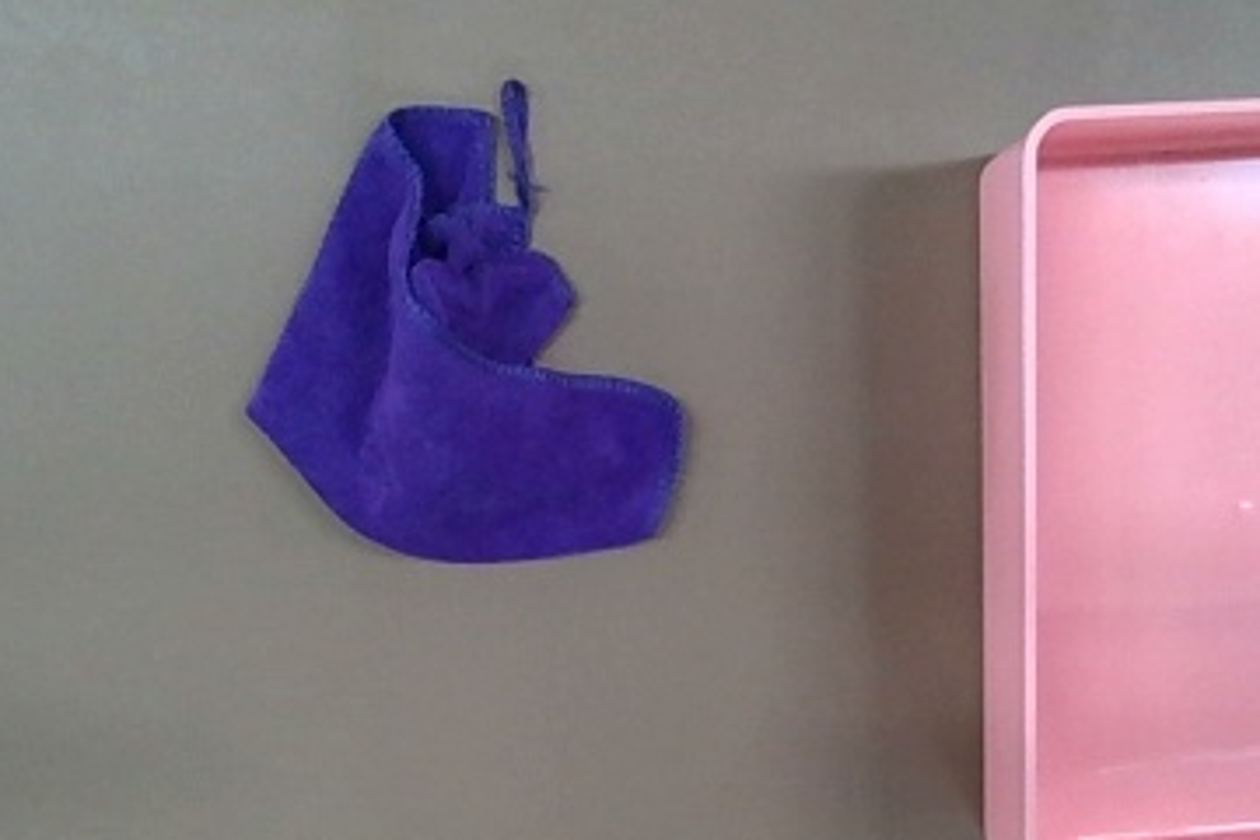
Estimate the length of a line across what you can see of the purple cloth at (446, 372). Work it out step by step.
Physical size ≈ 16.6 cm
Edge pixels: (350, 178), (537, 557)
Size in the image = sqrt((537 - 350)^2 + (557 - 178)^2) = 423 px
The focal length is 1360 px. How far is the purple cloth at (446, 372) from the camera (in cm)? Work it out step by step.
Distance = focal length * physical size / size in the image = 1360 * 16.6 / 423 = 53.4 cm
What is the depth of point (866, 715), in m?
0.592
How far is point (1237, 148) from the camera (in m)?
0.537
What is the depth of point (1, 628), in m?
0.568
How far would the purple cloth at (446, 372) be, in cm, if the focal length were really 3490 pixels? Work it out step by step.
Distance = focal length * physical size / size in the image = 3490 * 16.6 / 423 = 137.0 cm
